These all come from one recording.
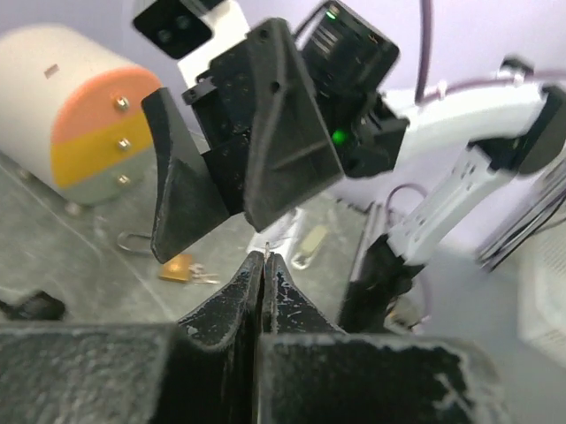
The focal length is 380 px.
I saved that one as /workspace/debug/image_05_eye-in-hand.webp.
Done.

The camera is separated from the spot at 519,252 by 89.3 cm.
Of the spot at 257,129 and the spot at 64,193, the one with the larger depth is the spot at 64,193.
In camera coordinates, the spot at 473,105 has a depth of 38.7 cm.
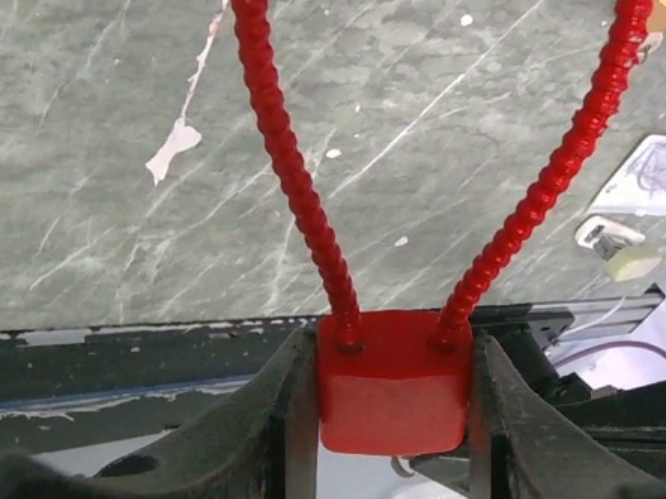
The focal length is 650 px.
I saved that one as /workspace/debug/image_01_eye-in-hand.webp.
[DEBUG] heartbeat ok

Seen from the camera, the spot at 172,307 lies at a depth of 38.8 cm.
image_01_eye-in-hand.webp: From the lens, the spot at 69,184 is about 29.9 cm away.
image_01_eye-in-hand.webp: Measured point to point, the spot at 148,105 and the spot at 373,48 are 10.4 cm apart.
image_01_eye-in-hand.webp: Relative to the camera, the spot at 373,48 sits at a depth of 30.7 cm.
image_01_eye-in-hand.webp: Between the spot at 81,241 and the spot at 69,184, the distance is 3.7 cm.
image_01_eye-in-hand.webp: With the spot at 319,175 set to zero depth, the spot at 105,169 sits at -5.6 cm.
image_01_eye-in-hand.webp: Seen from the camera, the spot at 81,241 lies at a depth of 32.6 cm.
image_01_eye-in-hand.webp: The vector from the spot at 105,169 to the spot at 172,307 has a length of 11.1 cm.
